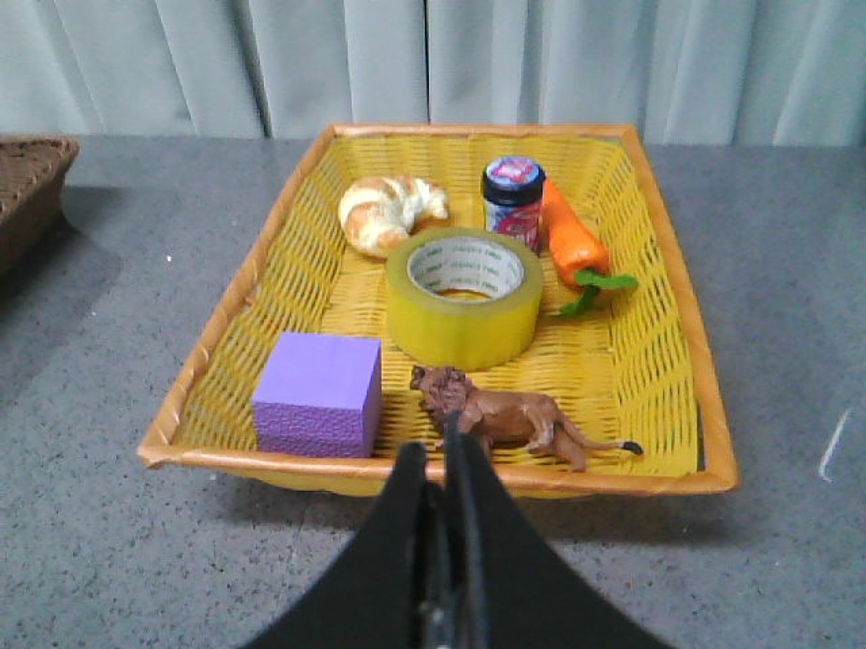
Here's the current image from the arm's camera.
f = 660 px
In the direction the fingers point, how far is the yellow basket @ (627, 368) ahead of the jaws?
Roughly 29.4 centimetres.
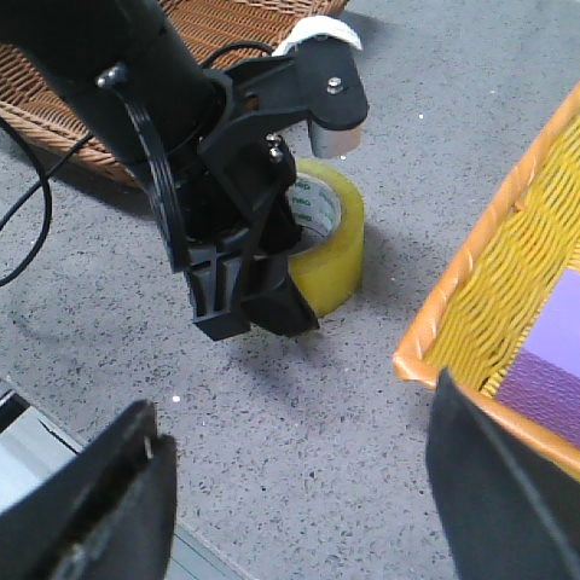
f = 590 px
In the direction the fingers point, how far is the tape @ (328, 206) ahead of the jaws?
Roughly 29.1 centimetres.
